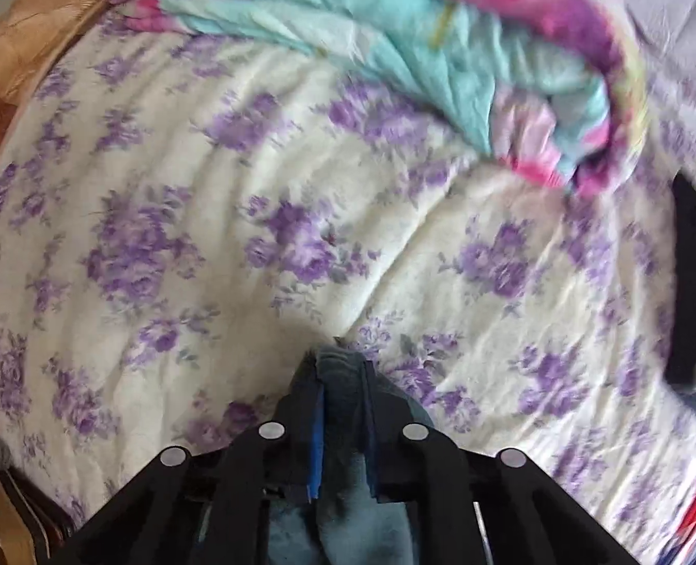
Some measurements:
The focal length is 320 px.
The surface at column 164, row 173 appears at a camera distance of 140 mm.
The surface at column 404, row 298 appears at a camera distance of 144 mm.
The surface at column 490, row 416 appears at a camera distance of 135 mm.
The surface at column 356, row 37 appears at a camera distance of 139 mm.
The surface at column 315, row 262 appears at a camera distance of 144 mm.
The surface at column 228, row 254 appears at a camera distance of 140 mm.
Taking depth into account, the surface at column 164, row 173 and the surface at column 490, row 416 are 207 mm apart.
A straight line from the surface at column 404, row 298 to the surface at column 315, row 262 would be 43 mm long.
